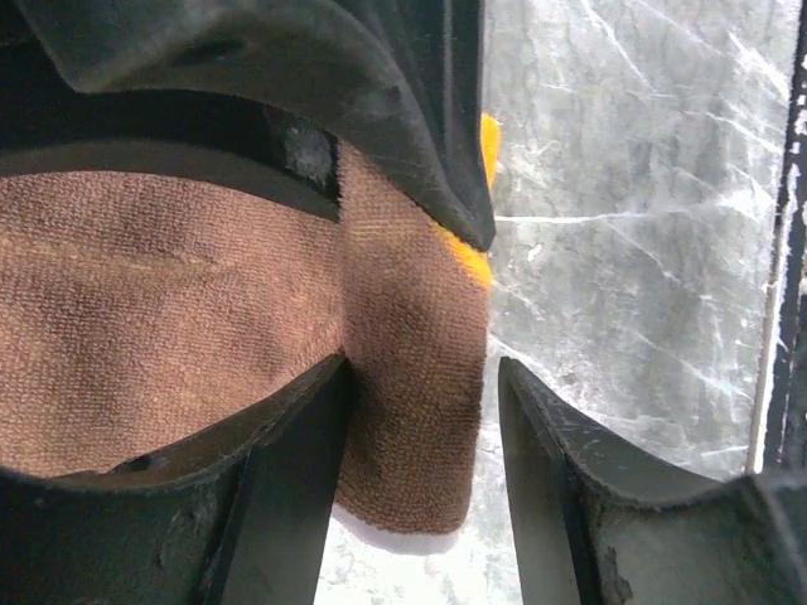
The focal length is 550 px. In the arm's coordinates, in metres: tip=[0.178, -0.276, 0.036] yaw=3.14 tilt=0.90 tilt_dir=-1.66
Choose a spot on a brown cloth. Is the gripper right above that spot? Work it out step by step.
Brown cloth: pixel (133, 296)
Spot straight below the gripper: (422, 369)
Offset right in the picture ≈ -0.082 m
Offset up in the picture ≈ 0.020 m
Picture right, in the arm's axes = (cos(yaw), sin(yaw)) = (cos(3.14), sin(3.14)) = (-1.000, 0.002)
Picture up, in the arm's axes = (-sin(yaw), cos(yaw)) = (-0.002, -1.000)
Move = offset right × picture right + offset up × picture up = -0.082 × (-1.000, 0.002) + 0.020 × (-0.002, -1.000) = (0.082, -0.020) m
Goal = tip + move = (0.178, -0.276) + (0.082, -0.020) = (0.260, -0.296) m
Length of the move = √(0.082² + (-0.020)²) = 0.084 m
Lined up (within 0.02 m)? 0.084 ≥ 0.02, so no
